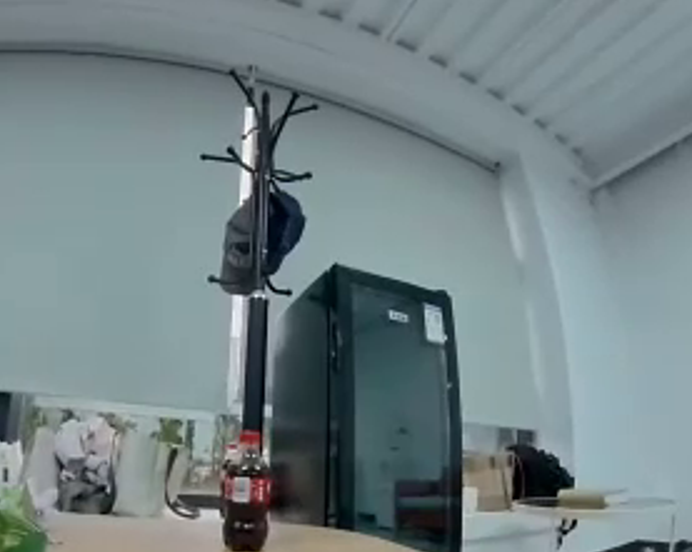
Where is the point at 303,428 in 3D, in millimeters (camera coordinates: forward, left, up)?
(898, 98, -380)

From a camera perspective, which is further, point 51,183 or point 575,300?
point 575,300

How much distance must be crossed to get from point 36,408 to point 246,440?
3.494 feet

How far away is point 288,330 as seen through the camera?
3.707ft

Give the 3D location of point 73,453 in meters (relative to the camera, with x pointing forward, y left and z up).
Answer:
(0.765, 0.734, -0.443)

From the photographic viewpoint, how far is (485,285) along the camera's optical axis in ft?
7.43

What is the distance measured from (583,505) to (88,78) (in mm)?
2840

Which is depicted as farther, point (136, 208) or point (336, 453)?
point (136, 208)

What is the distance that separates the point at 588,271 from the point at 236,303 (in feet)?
7.96

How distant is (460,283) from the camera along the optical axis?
2155mm

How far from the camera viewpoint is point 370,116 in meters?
2.43

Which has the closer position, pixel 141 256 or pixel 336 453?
pixel 336 453

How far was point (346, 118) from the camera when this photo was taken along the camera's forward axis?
2312 mm

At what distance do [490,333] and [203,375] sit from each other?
5.165ft

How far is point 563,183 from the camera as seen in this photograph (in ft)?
9.87

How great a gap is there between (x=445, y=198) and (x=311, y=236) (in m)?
1.03

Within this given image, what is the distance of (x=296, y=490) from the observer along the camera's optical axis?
0.84 m

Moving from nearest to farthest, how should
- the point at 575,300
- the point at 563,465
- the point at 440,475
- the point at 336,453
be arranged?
1. the point at 336,453
2. the point at 440,475
3. the point at 563,465
4. the point at 575,300

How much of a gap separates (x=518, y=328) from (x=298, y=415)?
1775 mm

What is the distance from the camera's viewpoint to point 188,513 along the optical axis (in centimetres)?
89.8

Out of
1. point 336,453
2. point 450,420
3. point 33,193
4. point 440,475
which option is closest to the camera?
point 336,453

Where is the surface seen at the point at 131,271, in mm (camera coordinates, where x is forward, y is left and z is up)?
(1315, 798, 59)

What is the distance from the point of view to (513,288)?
2416mm
